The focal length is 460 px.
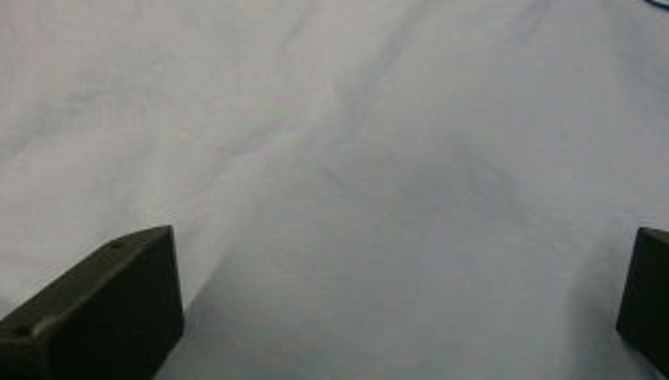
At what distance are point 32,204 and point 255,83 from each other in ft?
0.205

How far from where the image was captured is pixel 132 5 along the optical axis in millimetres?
148

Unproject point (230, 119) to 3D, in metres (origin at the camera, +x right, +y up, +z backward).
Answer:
(-0.027, 0.018, -0.124)

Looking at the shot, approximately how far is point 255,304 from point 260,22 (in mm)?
86

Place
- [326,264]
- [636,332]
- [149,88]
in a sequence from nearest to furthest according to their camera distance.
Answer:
1. [636,332]
2. [326,264]
3. [149,88]

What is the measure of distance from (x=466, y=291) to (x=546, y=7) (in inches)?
3.77

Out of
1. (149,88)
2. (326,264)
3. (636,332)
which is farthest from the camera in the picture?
(149,88)

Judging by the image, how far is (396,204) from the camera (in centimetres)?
10.9

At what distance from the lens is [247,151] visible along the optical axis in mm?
118

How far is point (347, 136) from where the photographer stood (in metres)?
0.119

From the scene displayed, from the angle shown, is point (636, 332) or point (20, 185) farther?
point (20, 185)

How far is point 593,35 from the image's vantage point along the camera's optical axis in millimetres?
133

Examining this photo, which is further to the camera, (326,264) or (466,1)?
(466,1)

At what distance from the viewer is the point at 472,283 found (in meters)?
0.098

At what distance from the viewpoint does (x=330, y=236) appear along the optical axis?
106 mm

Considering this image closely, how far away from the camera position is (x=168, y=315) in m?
0.082

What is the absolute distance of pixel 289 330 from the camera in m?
0.095

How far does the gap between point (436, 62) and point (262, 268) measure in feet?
0.245

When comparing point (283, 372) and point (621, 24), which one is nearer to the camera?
point (283, 372)

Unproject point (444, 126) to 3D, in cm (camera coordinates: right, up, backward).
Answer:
(2.9, 1.6, -11.9)

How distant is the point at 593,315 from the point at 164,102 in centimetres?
11.7

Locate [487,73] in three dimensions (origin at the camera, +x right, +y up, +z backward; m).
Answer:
(0.043, 0.032, -0.127)

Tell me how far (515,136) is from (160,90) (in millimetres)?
96
